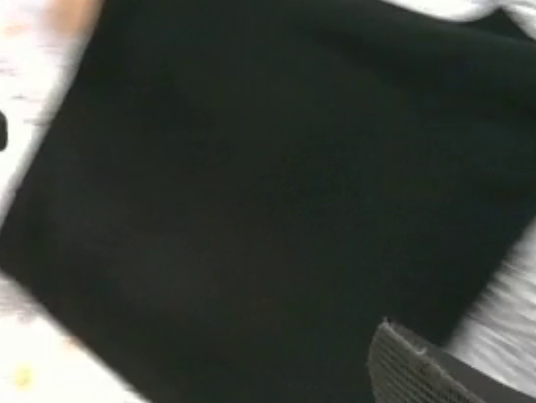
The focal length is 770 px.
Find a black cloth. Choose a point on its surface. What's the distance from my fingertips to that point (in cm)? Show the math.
Where the fingertips would meet: at (150, 342), depth: about 14.9 cm
Black cloth: at (285, 160), depth: about 35.8 cm
Ahead = object depth - fingertip depth = 35.8 - 14.9 = 20.9 cm
Right of the fingertips: about 6.1 cm
Down from the fingertips: about -5.7 cm
Distance = sqrt(ahead^2 + right^2 + down^2) = sqrt(20.9^2 + 6.1^2 + (-5.7)^2) = 22.5 cm
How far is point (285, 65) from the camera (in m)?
0.369
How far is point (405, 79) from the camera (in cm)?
33.2
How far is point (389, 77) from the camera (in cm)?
33.6
